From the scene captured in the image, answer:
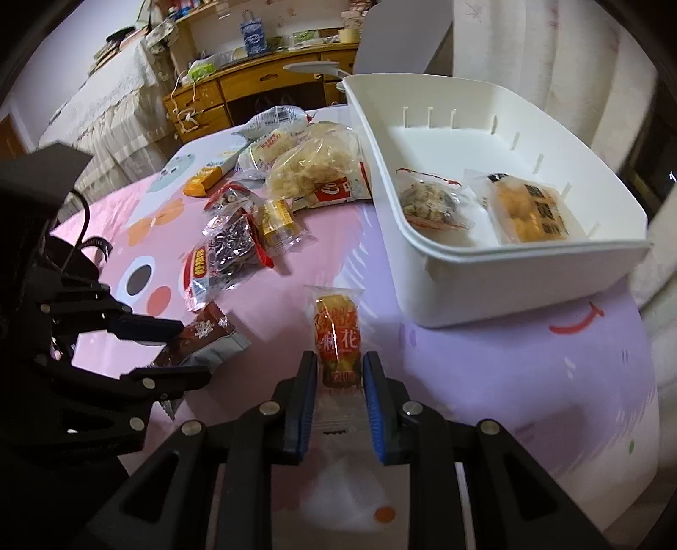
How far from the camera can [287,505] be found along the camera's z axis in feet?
0.372

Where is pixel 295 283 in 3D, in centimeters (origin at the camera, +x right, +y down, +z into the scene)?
(-3.3, -0.6, 19.4)

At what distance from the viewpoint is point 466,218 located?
8.16 inches

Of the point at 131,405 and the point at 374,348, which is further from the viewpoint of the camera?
the point at 374,348

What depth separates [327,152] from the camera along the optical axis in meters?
0.190

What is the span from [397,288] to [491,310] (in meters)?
0.063

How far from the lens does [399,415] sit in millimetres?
73

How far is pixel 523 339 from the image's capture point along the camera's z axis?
0.485ft

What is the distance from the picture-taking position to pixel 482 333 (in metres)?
0.156

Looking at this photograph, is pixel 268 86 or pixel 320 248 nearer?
pixel 320 248

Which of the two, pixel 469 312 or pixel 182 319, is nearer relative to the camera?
pixel 469 312

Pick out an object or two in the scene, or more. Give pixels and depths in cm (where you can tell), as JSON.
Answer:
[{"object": "wooden cabinet", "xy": [237, 93], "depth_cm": 89.9}, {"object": "orange twisted-dough snack packet", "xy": [338, 334], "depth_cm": 11.2}, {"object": "white bin", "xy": [507, 275], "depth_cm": 10.0}, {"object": "white chair", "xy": [405, 38]}]

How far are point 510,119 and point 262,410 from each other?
16.94 inches

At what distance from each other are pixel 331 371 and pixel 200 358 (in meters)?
0.091

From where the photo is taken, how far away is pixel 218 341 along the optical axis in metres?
0.148

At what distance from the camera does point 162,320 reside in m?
0.145

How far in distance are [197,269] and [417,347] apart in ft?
0.604

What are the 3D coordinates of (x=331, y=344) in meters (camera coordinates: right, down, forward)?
(-0.003, 0.023, 0.111)
